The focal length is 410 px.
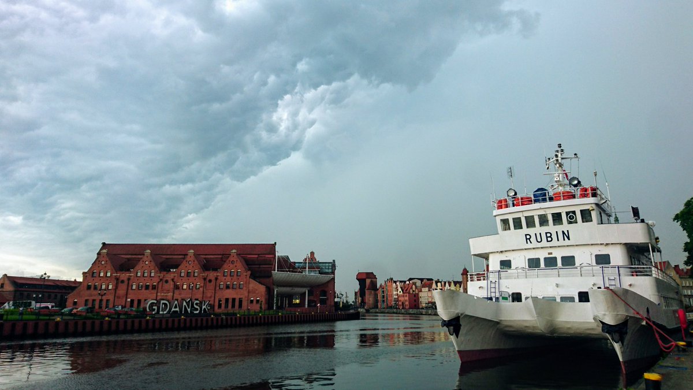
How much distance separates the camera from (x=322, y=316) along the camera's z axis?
77438 mm

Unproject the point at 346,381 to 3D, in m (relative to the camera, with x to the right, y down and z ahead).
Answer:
(0.01, 8.03, 17.44)

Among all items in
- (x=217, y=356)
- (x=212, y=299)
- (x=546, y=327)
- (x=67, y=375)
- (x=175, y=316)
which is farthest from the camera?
(x=212, y=299)

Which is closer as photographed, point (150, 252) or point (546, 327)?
point (546, 327)

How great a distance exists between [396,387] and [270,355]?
11.7 metres

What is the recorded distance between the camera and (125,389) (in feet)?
52.0

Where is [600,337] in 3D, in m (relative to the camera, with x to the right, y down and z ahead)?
(10.53, 5.90, 16.77)

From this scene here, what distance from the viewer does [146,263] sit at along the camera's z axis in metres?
74.9

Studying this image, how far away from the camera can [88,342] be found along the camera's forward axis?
3372 centimetres

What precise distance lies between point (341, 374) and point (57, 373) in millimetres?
13452

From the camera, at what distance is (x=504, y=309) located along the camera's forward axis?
16.3 m

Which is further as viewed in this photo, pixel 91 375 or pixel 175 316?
pixel 175 316

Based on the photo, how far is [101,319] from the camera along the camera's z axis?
44500 mm

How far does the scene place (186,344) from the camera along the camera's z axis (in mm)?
32344

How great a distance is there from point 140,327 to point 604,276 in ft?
151

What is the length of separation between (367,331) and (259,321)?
1941 centimetres

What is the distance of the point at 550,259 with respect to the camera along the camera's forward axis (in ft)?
64.9

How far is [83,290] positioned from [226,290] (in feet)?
84.1

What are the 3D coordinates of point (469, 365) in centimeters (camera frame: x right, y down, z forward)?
(563, 778, 1850)

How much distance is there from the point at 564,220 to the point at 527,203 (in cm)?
195

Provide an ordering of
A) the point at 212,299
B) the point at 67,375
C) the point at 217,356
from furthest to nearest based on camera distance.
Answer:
the point at 212,299, the point at 217,356, the point at 67,375

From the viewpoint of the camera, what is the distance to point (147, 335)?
1625 inches

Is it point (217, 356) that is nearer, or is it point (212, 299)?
point (217, 356)
